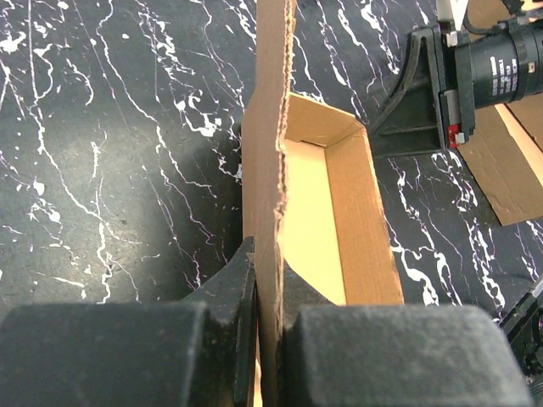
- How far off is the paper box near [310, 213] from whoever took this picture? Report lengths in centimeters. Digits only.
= 29.3
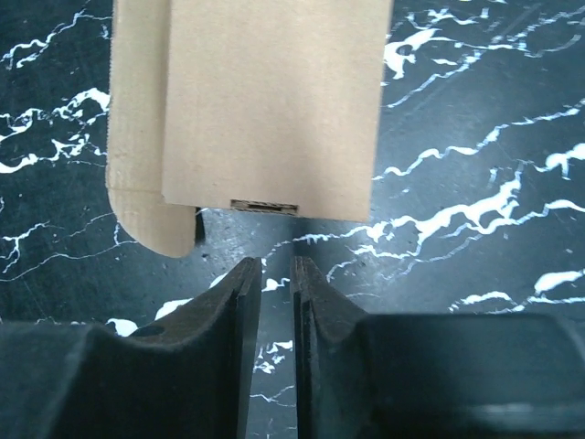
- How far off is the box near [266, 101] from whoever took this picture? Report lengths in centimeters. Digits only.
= 15.3
